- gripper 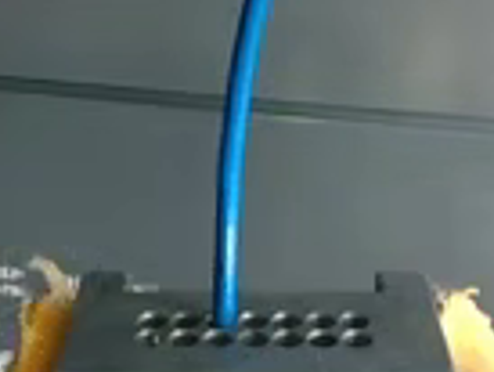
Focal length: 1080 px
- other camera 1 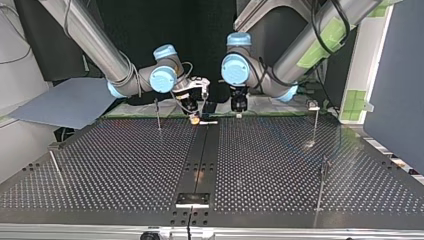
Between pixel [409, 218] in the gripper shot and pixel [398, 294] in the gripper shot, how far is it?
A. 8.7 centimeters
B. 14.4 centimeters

B

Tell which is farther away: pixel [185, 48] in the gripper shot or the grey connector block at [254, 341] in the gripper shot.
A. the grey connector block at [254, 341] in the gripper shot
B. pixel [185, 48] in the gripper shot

B

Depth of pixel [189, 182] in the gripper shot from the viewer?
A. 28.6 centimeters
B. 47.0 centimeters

A

